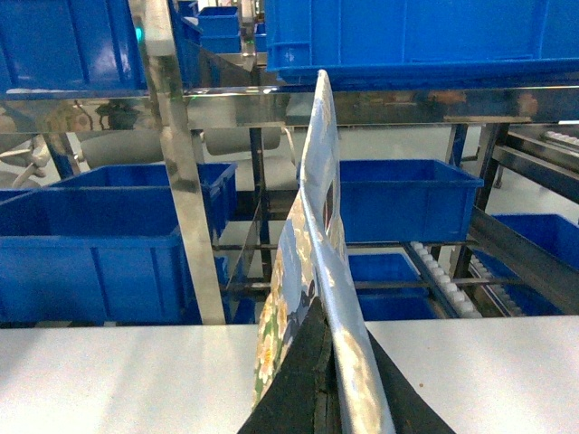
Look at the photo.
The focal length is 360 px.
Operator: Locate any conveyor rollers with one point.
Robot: (443, 281)
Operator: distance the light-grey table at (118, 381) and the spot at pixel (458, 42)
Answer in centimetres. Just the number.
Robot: 58.2
